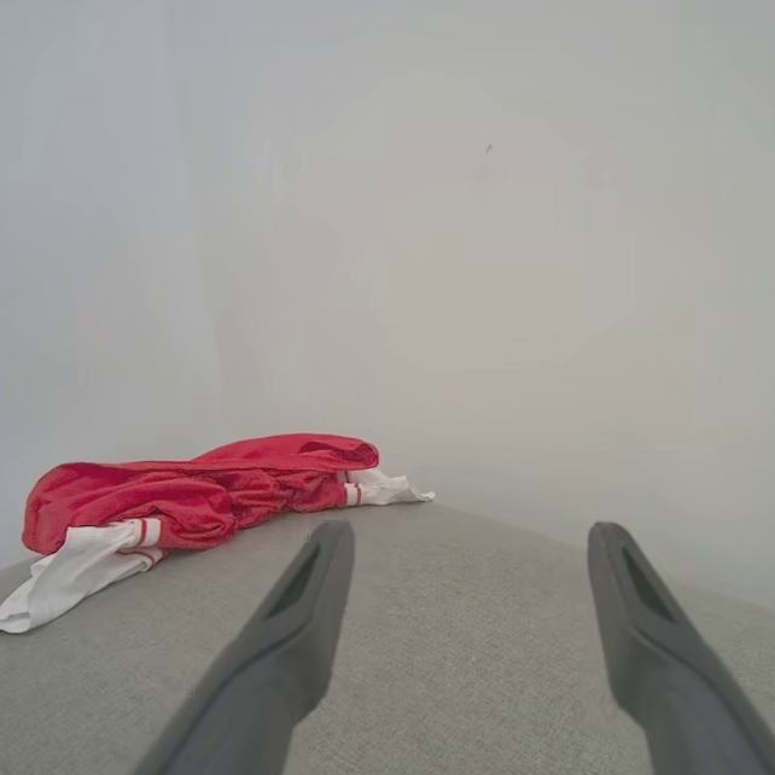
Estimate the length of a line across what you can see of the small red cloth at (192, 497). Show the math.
Actual span ≈ 26.8 cm
Opposite edges: (25, 520), (340, 478)
Apparent span = √((340 − 25)² + (520 − 478)²) = 318 px
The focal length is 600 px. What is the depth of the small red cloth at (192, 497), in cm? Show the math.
Depth = focal length × actual span / apparent span = 600 × 26.8 / 318 = 50.6 cm
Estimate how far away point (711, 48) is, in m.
0.47
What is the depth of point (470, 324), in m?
0.69
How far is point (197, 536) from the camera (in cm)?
48.6
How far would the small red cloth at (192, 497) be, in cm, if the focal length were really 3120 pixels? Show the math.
Depth = focal length × actual span / apparent span = 3120 × 26.8 / 318 = 262.9 cm
